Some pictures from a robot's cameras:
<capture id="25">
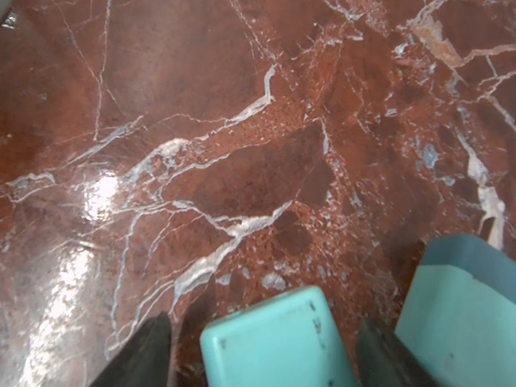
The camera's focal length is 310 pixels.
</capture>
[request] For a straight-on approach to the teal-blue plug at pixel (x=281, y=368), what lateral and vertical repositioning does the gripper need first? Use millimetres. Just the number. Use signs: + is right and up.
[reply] [+5, -2]
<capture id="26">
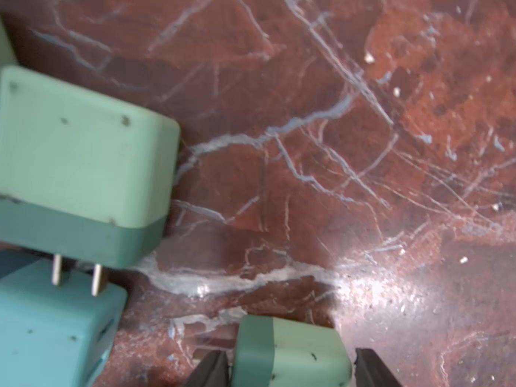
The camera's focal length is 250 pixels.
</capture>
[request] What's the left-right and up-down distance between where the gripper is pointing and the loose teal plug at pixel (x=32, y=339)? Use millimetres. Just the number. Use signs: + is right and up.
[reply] [-82, +21]
